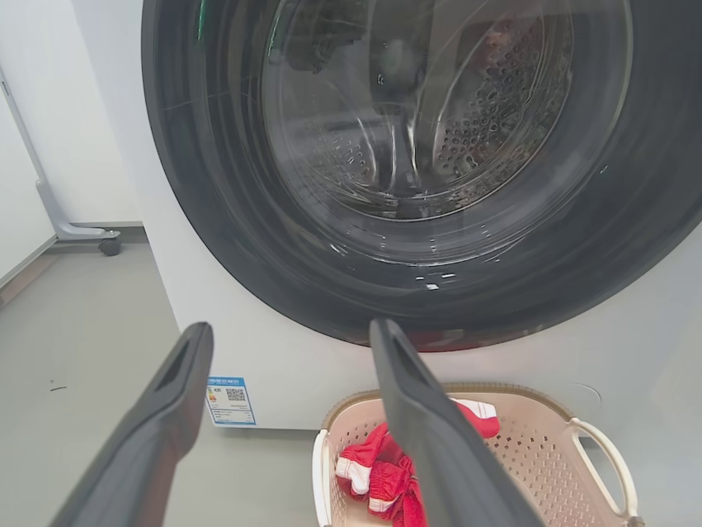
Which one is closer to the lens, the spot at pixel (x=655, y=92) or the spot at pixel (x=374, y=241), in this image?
spot at pixel (x=655, y=92)
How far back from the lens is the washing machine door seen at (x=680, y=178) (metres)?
0.355
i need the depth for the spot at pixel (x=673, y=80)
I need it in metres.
0.328
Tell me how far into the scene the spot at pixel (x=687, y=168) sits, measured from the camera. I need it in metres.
0.351
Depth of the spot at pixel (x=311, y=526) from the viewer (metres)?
0.451
